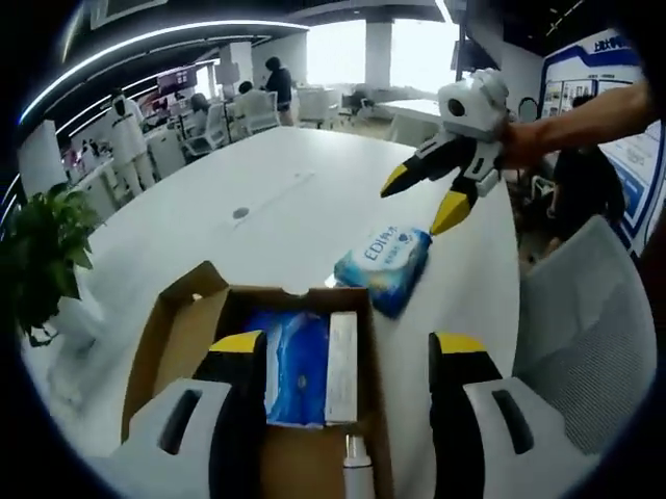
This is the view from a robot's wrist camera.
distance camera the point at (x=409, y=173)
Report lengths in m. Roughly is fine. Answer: 0.25 metres
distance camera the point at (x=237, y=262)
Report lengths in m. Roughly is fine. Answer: 0.36 metres
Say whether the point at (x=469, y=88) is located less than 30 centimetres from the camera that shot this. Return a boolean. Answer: True
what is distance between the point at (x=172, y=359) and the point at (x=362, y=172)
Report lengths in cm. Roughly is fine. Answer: 62 centimetres
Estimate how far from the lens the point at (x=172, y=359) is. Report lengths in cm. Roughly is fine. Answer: 18 centimetres
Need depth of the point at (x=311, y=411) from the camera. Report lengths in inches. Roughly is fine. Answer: 6 inches
